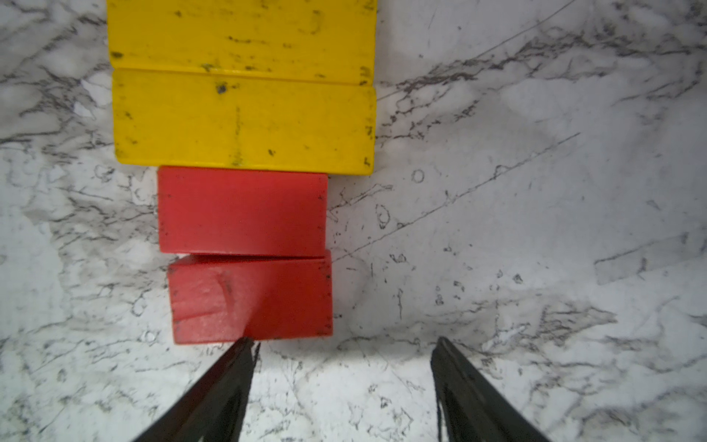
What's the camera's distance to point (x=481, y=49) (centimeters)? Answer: Point (x=481, y=49) sits about 10.6 centimeters away.
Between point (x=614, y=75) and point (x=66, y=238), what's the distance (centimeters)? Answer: Close to 24.6 centimeters.
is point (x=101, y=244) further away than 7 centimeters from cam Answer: Yes
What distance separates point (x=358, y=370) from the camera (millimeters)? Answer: 116 millimeters, roughly.
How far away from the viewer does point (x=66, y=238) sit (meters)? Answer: Around 0.103 meters.
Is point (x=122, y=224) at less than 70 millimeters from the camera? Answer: No
